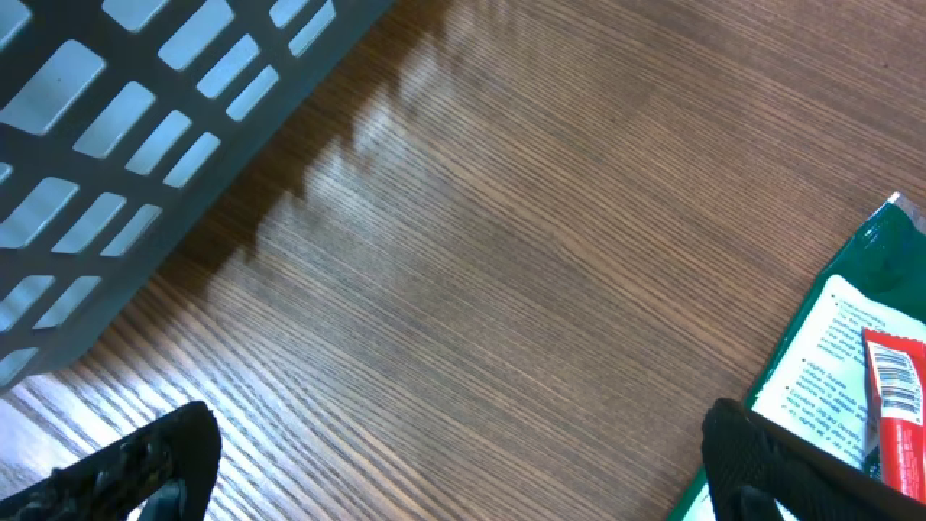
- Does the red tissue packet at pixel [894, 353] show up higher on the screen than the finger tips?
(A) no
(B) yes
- (B) yes
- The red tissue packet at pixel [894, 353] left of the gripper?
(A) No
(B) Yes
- (A) No
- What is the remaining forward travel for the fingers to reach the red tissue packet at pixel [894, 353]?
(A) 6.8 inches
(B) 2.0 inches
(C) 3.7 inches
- (C) 3.7 inches
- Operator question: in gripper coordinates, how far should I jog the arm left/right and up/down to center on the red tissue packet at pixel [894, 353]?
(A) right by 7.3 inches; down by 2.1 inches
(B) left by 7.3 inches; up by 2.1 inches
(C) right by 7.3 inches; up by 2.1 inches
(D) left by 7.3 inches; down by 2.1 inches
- (A) right by 7.3 inches; down by 2.1 inches
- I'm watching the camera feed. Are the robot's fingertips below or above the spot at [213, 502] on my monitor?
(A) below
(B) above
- (B) above
